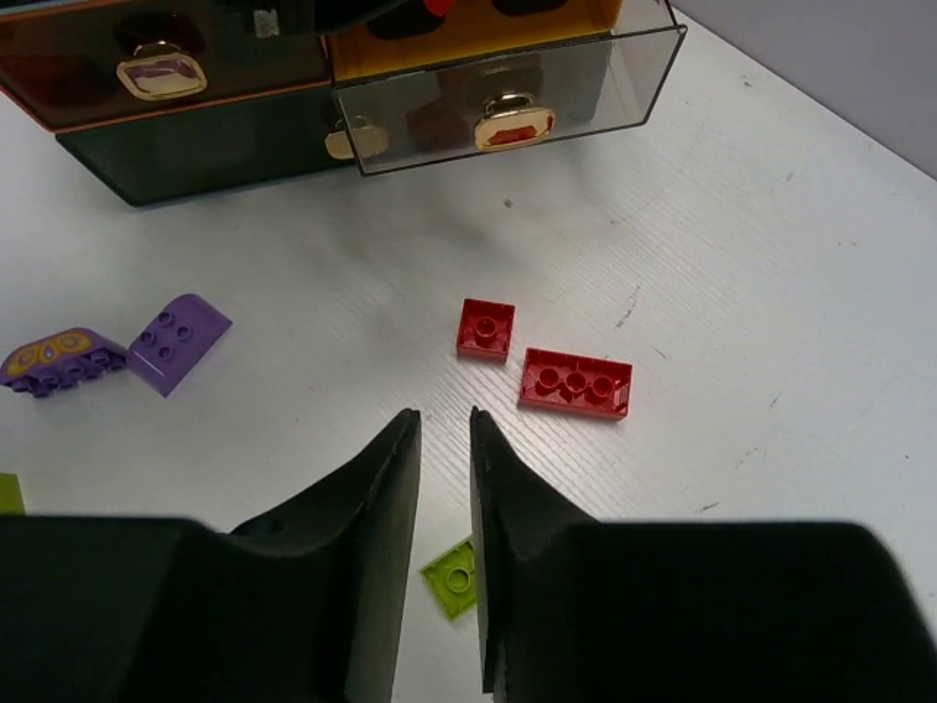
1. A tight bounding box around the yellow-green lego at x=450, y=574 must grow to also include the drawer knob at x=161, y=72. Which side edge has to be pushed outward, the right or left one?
Left
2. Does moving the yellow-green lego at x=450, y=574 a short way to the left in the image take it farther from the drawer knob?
No
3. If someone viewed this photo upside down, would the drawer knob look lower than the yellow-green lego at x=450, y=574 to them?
Yes
